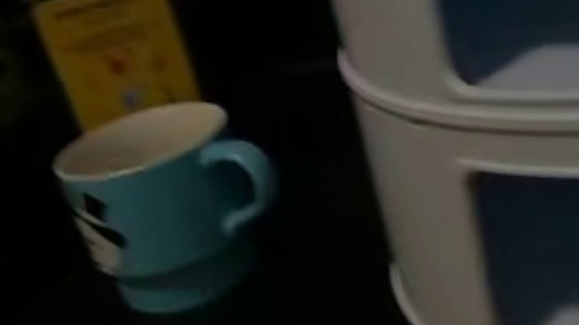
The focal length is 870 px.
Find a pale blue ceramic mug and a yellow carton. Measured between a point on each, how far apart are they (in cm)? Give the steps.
Pale blue ceramic mug: at (163, 197), depth ≈ 39.0 cm
Yellow carton: at (114, 31), depth ≈ 44.5 cm
Offset across the image ≈ 9.6 cm
Depth offset = 44.5 - 39.0 = 5.5 cm
Distance = √(offset across the image² + depth offset²) = √(9.6² + 5.5²) = 11.1 cm
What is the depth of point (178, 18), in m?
0.446
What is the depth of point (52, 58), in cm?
45.0
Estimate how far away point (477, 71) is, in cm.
25.4
